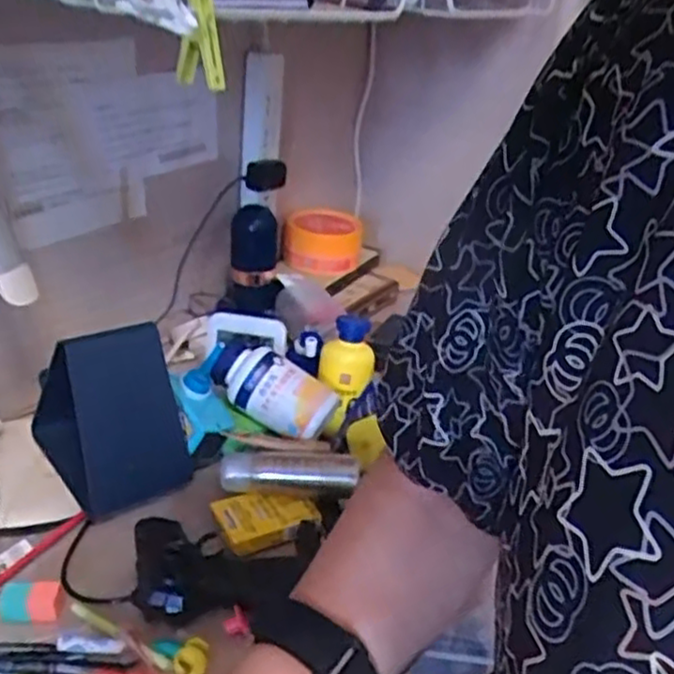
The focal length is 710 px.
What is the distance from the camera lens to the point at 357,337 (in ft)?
2.359

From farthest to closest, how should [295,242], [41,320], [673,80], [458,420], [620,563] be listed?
1. [295,242]
2. [41,320]
3. [458,420]
4. [673,80]
5. [620,563]

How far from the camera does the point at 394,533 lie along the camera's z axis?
1.148 feet

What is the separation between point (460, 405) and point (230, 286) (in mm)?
659

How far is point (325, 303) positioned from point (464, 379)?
681mm

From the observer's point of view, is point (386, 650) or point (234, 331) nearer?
point (386, 650)

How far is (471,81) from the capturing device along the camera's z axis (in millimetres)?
996

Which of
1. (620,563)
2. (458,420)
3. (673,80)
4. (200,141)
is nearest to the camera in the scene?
(620,563)

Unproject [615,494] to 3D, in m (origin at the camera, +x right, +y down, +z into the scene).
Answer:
(0.075, 0.042, 0.192)

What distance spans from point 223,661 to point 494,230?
0.383 meters

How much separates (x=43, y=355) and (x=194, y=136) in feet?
0.982

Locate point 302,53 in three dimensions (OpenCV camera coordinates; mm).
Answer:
(-42, -345, 868)

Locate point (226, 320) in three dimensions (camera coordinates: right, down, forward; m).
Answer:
(-0.117, -0.017, 0.753)

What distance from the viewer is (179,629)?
0.528 metres

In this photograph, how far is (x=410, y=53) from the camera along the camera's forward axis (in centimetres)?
98.9

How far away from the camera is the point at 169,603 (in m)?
0.524

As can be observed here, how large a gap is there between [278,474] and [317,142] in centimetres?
53.9

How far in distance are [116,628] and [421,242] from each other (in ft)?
2.556

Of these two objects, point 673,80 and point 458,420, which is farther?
point 458,420

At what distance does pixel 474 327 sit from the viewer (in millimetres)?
303

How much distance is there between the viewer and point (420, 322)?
13.79 inches

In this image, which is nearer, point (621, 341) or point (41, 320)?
point (621, 341)

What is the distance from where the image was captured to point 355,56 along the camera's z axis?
966 millimetres
